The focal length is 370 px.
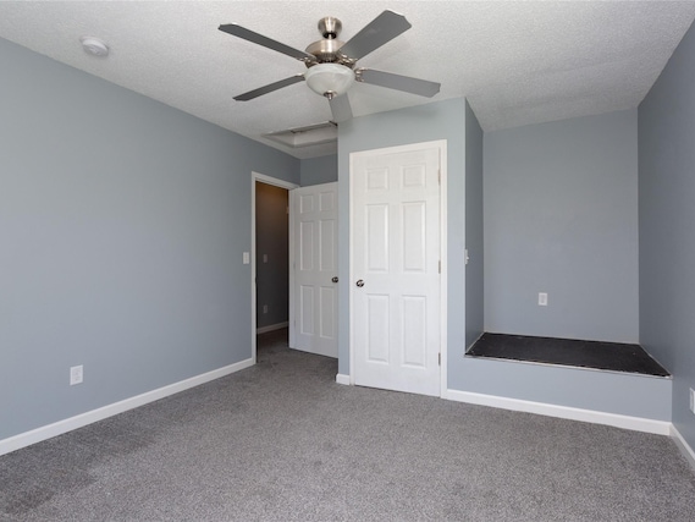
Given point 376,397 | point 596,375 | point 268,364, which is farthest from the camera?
point 268,364

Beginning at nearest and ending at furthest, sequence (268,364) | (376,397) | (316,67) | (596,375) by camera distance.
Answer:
(316,67) → (596,375) → (376,397) → (268,364)

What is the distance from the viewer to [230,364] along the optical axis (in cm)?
382

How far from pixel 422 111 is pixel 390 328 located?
6.13 ft

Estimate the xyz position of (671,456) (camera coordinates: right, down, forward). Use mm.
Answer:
(1875, 1131, 2090)

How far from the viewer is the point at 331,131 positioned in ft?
13.3

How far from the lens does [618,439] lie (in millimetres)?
2310

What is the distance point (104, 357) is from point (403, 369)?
2.31 meters

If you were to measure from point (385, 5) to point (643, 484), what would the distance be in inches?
109

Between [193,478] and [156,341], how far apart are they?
4.83ft

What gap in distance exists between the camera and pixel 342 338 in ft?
11.4

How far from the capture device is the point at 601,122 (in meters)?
3.36

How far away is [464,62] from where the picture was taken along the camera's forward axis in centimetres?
244

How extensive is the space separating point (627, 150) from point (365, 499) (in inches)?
141

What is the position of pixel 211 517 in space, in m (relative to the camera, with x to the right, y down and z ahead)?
(-0.60, 1.14, 1.67)

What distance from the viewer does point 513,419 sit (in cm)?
262

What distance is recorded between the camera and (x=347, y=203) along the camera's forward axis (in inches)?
135

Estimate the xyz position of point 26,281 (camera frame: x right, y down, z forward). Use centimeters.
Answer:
(-198, 13, 236)

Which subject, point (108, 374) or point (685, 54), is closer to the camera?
point (685, 54)

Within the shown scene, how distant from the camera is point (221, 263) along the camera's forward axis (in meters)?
3.75

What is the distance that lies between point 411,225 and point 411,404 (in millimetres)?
1459

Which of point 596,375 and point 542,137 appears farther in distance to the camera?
point 542,137

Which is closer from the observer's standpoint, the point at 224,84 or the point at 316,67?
the point at 316,67
